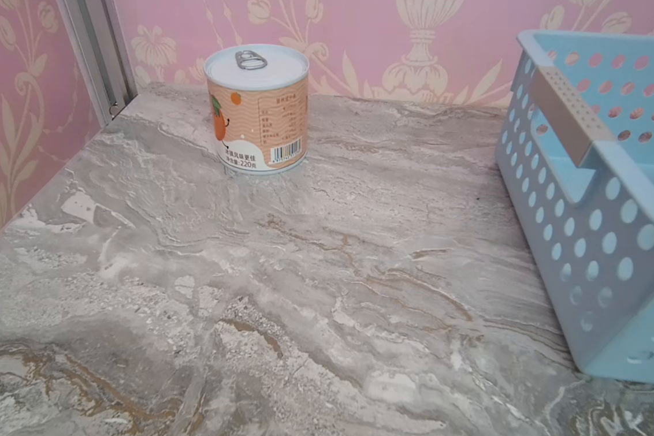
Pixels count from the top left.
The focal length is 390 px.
**Question:** What width must the gripper clear to close on the container at (256, 75)?
A) 6.8 cm B) 4.7 cm
**Answer:** A

